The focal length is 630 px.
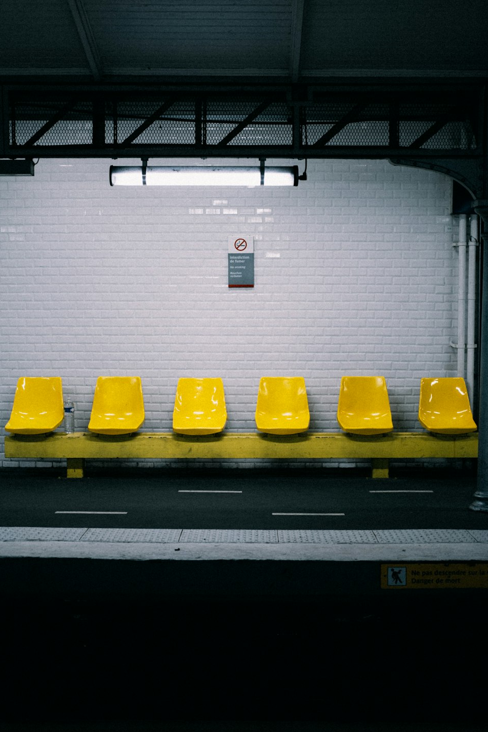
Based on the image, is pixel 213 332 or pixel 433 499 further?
pixel 213 332

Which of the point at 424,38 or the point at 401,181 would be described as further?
the point at 401,181

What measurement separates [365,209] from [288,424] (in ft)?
8.12

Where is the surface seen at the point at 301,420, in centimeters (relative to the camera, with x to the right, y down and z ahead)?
(61, 58, 667)

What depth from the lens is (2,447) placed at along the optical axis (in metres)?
6.96

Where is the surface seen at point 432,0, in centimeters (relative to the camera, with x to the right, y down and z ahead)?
(131, -255, 436)

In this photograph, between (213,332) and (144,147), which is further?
(213,332)

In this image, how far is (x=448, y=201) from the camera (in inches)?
267

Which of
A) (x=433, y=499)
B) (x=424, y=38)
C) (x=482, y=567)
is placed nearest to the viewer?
(x=482, y=567)

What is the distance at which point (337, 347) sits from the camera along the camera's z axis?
6896 millimetres

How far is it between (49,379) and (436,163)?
4.49 m

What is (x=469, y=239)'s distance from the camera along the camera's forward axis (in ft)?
22.2

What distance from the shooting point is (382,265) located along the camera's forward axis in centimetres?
682

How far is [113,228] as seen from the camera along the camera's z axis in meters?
6.82

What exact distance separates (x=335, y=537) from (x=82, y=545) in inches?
45.4

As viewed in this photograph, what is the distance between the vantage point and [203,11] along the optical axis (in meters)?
4.50

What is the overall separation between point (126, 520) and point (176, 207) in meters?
3.43

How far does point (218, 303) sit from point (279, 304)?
0.67 meters

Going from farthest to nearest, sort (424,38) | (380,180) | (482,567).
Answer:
1. (380,180)
2. (424,38)
3. (482,567)

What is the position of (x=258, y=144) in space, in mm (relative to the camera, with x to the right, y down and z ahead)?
(146, -2210, 6242)

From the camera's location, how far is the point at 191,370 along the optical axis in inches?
273

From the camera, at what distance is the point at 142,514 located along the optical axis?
5.29 m

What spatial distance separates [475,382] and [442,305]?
3.05ft
